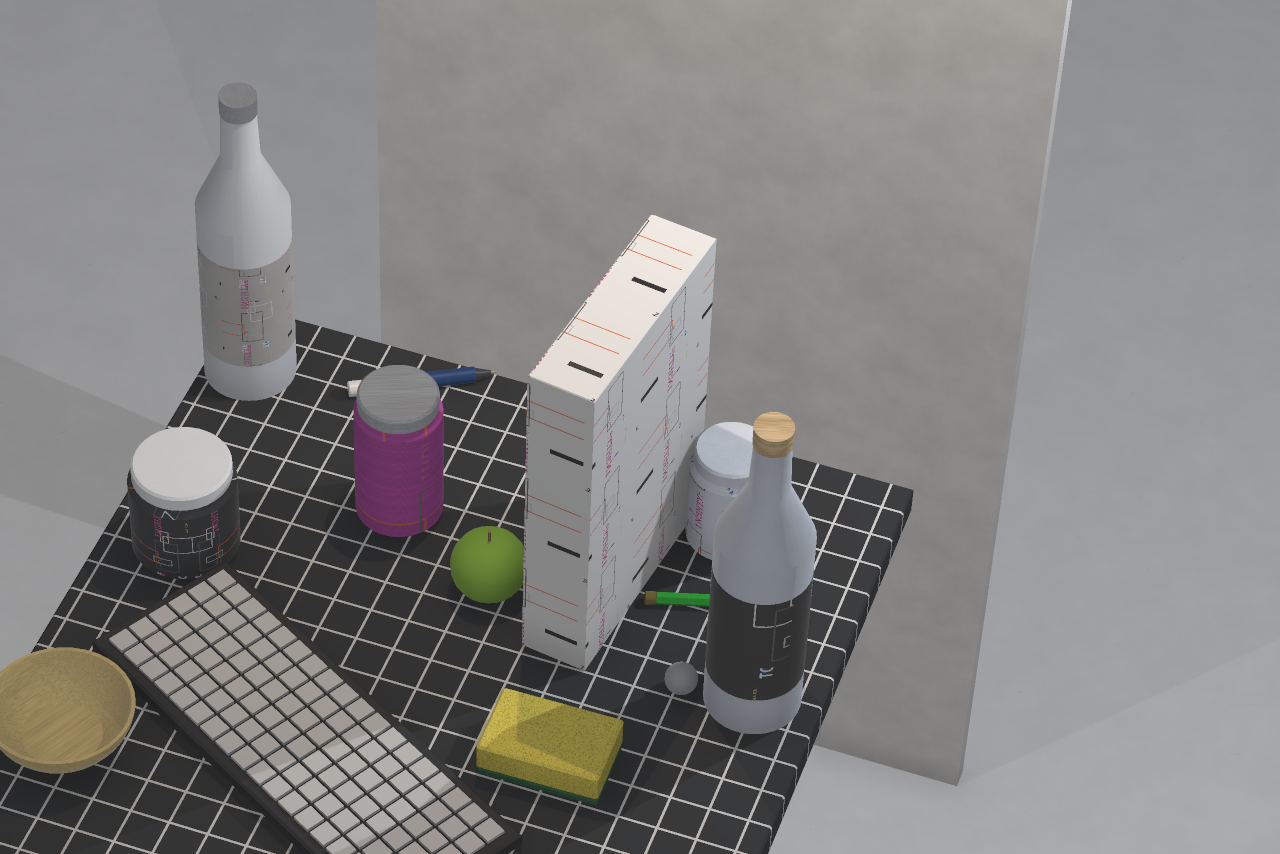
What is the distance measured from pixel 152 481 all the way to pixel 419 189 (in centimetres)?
67.3

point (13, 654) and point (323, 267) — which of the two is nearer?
point (13, 654)

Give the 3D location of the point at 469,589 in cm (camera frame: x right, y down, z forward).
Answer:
(-13.3, 12.6, 325.3)

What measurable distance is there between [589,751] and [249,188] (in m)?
0.53

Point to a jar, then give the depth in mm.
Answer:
(183, 503), 3223 mm

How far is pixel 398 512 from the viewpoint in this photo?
3.30m

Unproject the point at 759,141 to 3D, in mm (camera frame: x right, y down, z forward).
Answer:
(104, -249, 3642)

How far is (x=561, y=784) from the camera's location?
3.14 m

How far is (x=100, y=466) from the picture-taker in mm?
4416

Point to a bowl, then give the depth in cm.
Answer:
(63, 709), 318.8 cm

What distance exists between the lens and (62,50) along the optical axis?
15.976ft

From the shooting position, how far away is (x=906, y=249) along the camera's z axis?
367.2 centimetres

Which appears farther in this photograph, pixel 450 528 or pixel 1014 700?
pixel 1014 700

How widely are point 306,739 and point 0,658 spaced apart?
114.0cm

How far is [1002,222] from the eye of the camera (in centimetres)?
361.1

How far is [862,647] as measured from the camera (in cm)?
405.9

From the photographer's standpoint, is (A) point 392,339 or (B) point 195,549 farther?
(A) point 392,339

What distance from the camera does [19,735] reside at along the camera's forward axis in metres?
3.17

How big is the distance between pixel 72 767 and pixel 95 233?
1.63 m
